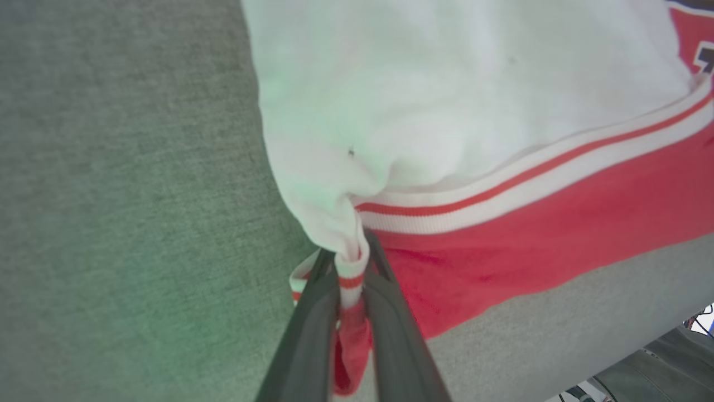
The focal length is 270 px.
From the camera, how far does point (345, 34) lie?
0.07 meters

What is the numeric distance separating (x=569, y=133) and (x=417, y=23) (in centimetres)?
7.6

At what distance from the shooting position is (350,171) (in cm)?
8.6

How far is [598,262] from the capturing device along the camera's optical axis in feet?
0.43

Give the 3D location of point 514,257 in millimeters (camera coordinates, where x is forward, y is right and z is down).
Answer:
(114, 67, 27)

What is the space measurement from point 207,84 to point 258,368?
105mm

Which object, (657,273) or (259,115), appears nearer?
(259,115)

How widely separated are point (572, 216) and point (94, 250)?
0.18m

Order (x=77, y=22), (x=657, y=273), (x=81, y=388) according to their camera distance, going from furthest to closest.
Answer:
(x=657, y=273)
(x=81, y=388)
(x=77, y=22)

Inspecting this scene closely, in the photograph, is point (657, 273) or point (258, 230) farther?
point (657, 273)

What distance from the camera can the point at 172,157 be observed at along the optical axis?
7.8 cm

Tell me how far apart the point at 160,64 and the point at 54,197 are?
49 mm

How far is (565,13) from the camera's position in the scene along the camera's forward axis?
90 mm

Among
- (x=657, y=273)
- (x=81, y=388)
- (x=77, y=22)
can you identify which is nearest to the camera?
(x=77, y=22)

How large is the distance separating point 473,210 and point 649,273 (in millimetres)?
138

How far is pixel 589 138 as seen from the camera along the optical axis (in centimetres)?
10.8

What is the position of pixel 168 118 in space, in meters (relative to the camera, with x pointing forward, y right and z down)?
(0.076, -0.052, -0.021)

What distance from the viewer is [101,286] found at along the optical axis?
0.275 ft

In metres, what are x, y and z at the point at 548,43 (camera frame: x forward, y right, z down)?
(0.092, 0.067, -0.052)

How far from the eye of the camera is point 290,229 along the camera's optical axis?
0.304 feet

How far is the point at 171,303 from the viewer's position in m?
0.09

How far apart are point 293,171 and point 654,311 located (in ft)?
0.79
